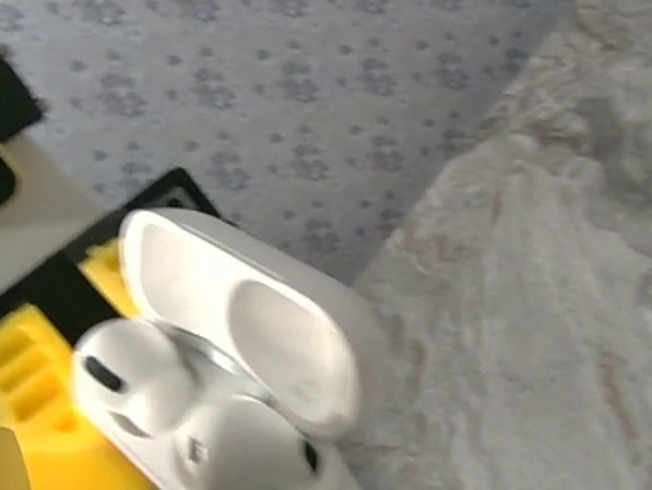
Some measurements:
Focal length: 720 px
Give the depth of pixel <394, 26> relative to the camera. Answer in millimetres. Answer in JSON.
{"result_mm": 734}

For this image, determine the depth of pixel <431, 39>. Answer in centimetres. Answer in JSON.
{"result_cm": 75.2}

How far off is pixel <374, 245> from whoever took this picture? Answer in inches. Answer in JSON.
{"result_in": 32.4}

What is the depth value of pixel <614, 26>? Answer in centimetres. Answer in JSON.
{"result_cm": 63.8}

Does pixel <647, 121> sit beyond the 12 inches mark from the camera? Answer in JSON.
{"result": true}

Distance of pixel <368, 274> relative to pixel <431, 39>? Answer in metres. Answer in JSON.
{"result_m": 0.258}

